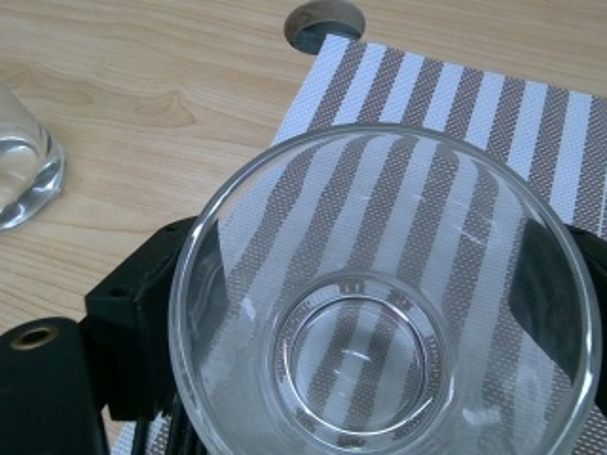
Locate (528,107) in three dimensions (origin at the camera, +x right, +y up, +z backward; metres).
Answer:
(0.118, 0.063, -0.207)

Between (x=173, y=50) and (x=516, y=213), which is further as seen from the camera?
(x=173, y=50)

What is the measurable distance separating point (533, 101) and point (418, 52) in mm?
70

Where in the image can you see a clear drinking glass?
(380, 236)

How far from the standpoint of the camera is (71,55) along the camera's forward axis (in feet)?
0.88

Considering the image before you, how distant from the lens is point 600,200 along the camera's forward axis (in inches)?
7.12

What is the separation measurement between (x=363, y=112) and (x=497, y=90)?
0.07 metres

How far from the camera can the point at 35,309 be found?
0.651 feet

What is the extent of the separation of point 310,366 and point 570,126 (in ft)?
0.57

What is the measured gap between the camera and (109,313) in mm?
69

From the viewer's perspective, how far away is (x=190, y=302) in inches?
3.09

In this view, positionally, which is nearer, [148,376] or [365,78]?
[148,376]

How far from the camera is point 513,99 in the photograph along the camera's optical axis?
21.0cm

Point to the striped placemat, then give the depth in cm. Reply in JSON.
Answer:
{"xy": [596, 162], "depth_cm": 18.9}

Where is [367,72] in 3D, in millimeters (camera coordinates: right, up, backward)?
(36, 87, -230)

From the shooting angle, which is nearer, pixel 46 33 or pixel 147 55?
pixel 147 55

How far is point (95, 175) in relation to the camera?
0.23m

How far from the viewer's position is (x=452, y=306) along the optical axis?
0.414ft

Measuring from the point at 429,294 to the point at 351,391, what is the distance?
44mm
